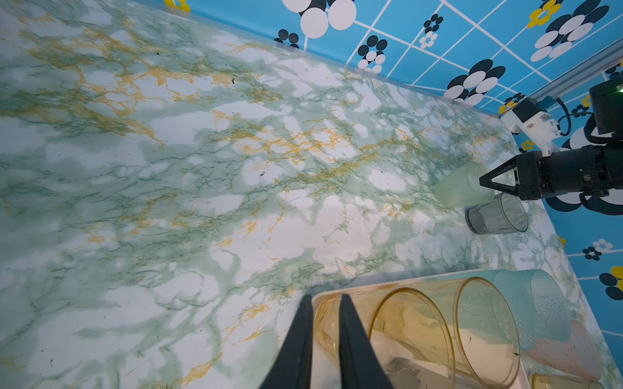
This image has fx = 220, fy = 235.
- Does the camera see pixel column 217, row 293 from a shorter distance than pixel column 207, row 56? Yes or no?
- yes
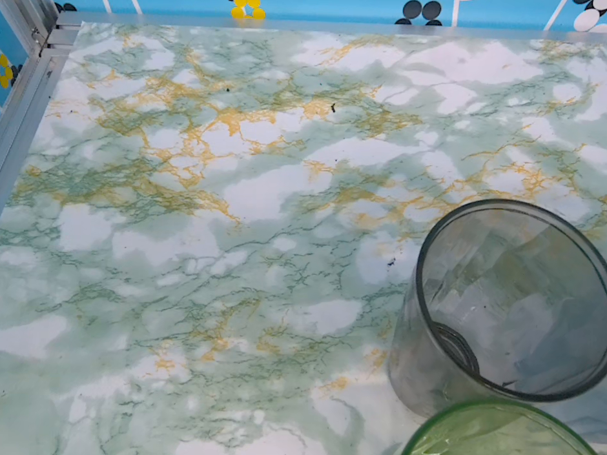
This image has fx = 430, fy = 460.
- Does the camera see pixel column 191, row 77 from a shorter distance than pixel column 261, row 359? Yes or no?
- no
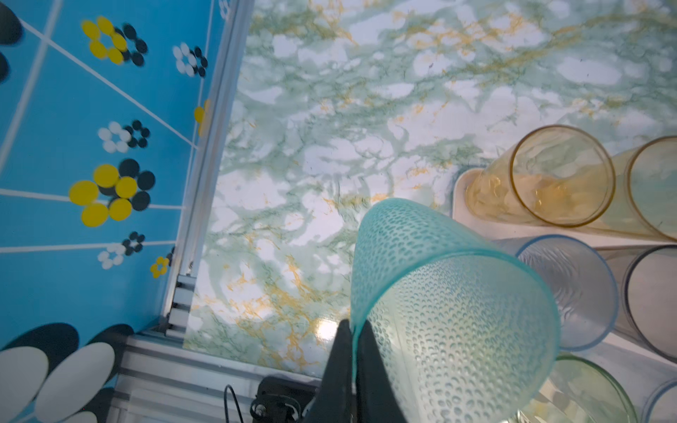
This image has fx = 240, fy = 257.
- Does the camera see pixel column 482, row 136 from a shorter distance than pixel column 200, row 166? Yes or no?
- yes
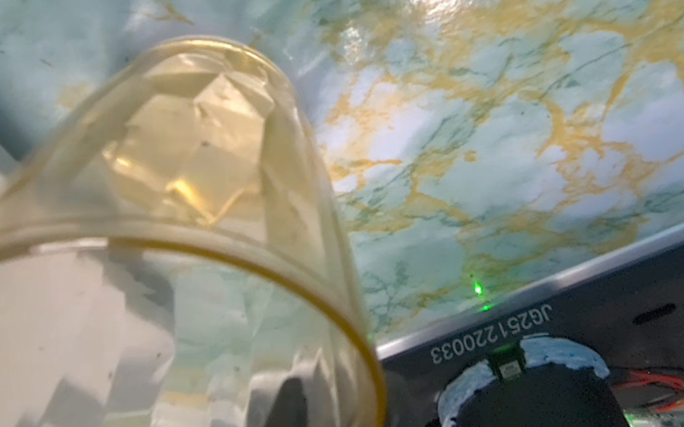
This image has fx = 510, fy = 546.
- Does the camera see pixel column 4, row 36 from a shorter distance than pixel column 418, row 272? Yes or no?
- yes
